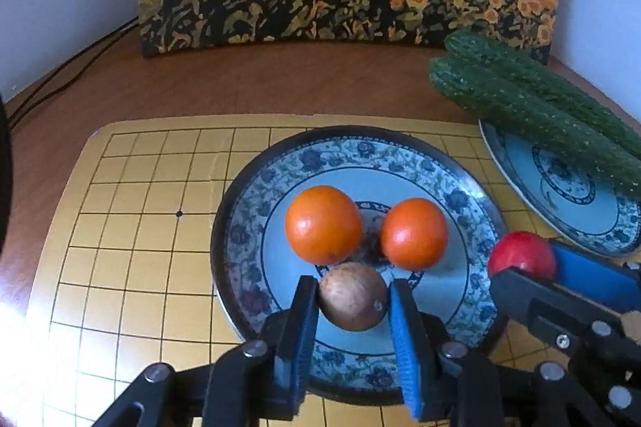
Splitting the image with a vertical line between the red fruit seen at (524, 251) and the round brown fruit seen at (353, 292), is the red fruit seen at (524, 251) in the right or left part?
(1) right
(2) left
(1) right
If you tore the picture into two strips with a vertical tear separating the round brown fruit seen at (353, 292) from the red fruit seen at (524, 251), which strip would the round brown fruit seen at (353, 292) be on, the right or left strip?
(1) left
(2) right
(1) left
